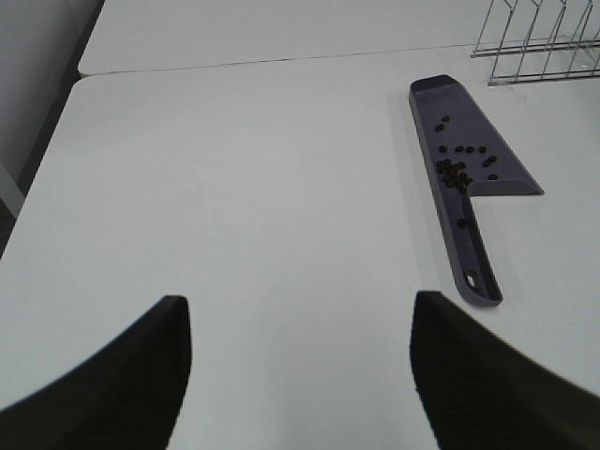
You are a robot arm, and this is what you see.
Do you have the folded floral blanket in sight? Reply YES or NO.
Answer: NO
Estimate the distance from the camera to the dustpan. In mm, please.
Answer: 492 mm
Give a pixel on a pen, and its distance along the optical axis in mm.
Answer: not found
